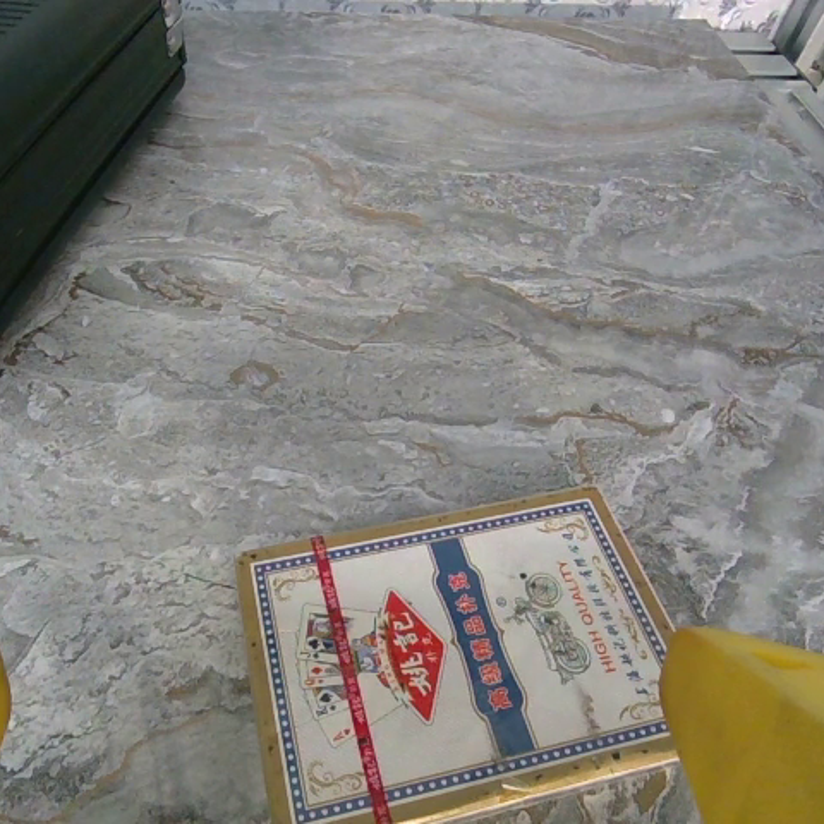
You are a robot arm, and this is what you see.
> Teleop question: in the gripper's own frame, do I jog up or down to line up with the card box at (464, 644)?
down
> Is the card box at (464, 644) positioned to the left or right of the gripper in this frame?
right
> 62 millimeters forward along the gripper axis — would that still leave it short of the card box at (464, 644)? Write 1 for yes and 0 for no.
0
